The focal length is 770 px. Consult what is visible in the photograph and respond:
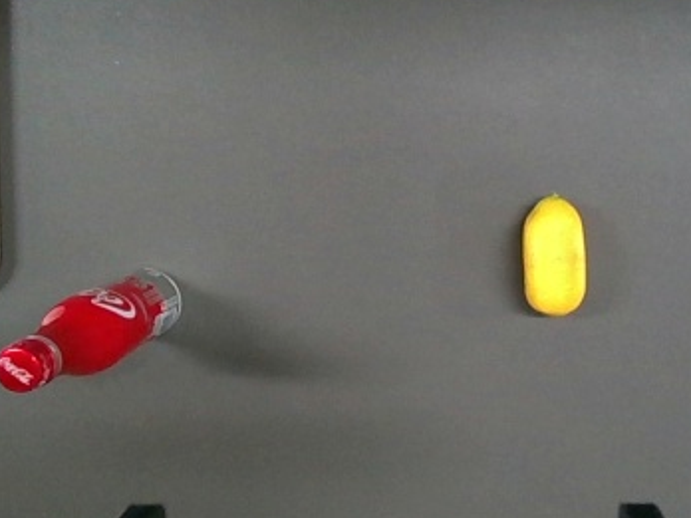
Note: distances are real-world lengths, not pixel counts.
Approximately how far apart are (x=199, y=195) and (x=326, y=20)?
162 mm

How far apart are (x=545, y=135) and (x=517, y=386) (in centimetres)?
19.5

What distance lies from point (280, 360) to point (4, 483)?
0.251 m

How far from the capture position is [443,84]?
56.4 centimetres

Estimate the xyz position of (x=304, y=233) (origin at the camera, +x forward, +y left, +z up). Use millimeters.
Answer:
(592, 29, 20)

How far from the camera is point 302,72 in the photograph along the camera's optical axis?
1.886ft

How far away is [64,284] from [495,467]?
36.7 centimetres

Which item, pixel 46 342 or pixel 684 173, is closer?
pixel 46 342

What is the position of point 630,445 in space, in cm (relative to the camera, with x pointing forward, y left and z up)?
(58.6, -22.6, -14.9)

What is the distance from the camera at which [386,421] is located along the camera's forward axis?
1.990ft

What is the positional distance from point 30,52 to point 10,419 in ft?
0.947

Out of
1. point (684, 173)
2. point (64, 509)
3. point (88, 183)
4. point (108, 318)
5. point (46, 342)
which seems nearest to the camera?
point (46, 342)

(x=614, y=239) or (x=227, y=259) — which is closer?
(x=614, y=239)

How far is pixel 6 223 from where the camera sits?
2.032ft

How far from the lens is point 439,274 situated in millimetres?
584

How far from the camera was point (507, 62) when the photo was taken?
1.824 feet

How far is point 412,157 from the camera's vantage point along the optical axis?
574 millimetres

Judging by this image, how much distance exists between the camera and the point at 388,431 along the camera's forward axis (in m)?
0.608

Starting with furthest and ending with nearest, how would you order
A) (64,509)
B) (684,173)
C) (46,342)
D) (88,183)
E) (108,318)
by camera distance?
(64,509) > (88,183) > (684,173) > (108,318) > (46,342)

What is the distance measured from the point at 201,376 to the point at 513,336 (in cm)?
24.7

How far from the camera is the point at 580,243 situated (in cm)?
52.5

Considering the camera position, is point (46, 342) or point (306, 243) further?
point (306, 243)

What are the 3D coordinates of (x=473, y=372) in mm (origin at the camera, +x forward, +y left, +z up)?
(592, -101, -89)
